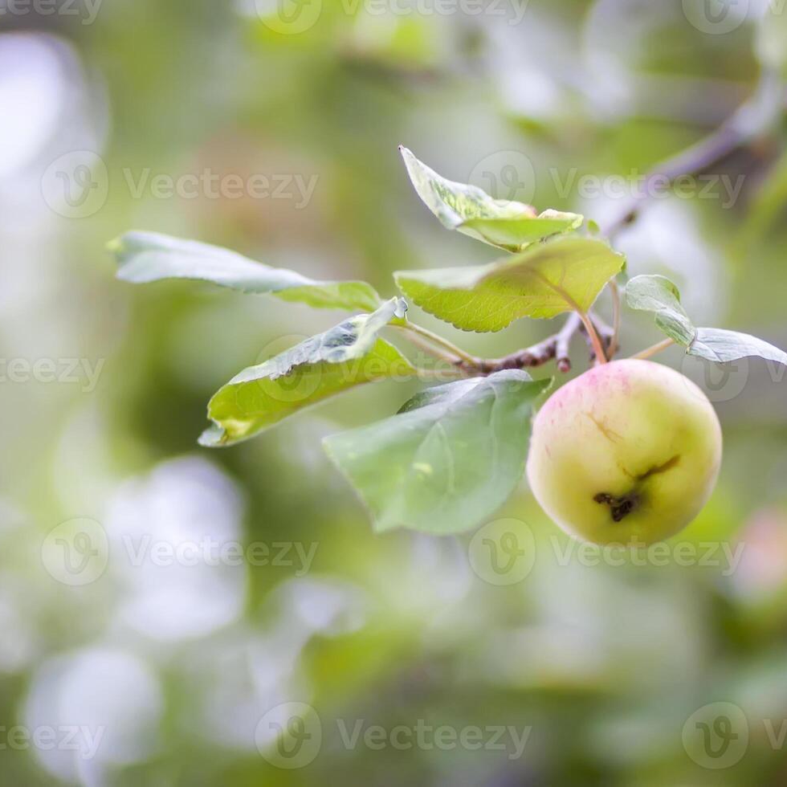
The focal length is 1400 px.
How wide is the apple at 625,454 from the gripper's point of view? Use a full sentence.
The width across the apple at 625,454 works out to 4.5 centimeters.
The green leaf at 230,271 — real length? Use a full sentence.
The length of the green leaf at 230,271 is about 6.8 centimeters.
Camera-to-green leaf at 230,271 range? Use a full sentence.
Measured from the camera, the green leaf at 230,271 is 33.7 centimeters away.
The apple at 625,454 and the green leaf at 230,271: distance? Use a full sentence.
The Euclidean distance from the apple at 625,454 to the green leaf at 230,271 measures 10.6 centimeters.
What's the distance to the apple at 625,454 from the camera position? Use a full sentence.
Relative to the camera, the apple at 625,454 sits at a depth of 31.3 centimeters.
